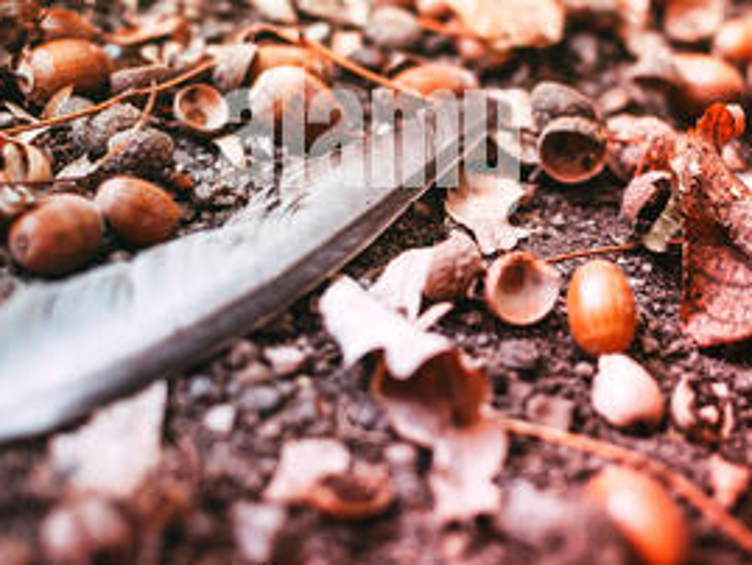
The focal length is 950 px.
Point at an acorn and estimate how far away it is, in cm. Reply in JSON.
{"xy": [641, 516], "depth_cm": 16.2}
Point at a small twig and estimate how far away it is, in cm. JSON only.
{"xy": [54, 118], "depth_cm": 20.9}
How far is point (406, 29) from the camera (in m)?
0.242
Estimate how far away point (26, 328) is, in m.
0.173
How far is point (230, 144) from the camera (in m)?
0.218
